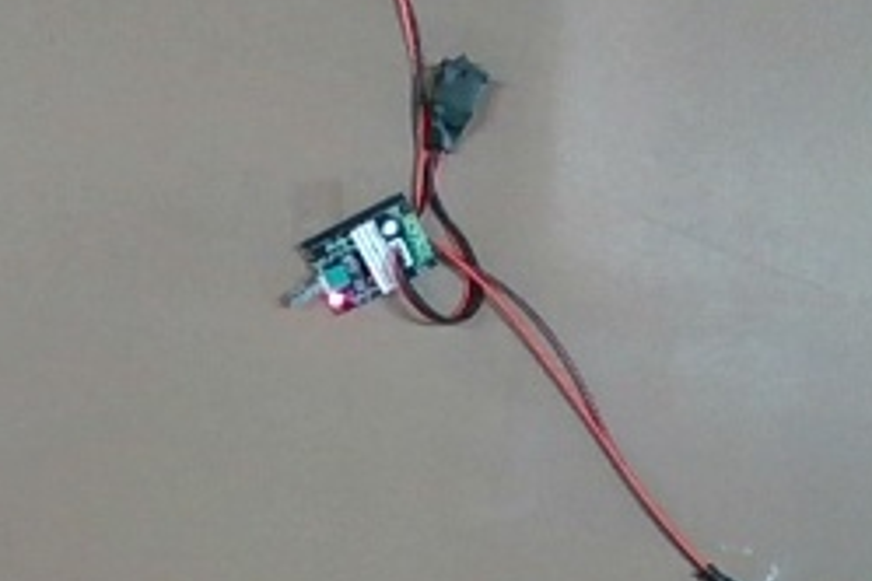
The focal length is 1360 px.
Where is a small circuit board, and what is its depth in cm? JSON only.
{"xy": [376, 250], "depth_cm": 57.8}
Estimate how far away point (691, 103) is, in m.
0.585
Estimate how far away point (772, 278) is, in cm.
59.5
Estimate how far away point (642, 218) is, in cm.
59.0
